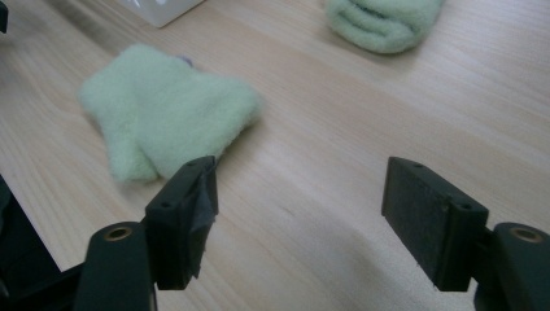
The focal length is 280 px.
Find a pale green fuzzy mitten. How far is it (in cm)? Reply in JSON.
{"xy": [191, 108], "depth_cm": 15.5}
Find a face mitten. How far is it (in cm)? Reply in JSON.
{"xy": [387, 25], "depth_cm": 17.7}
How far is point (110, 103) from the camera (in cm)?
16.6
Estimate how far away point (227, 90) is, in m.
0.160
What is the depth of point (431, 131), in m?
0.156
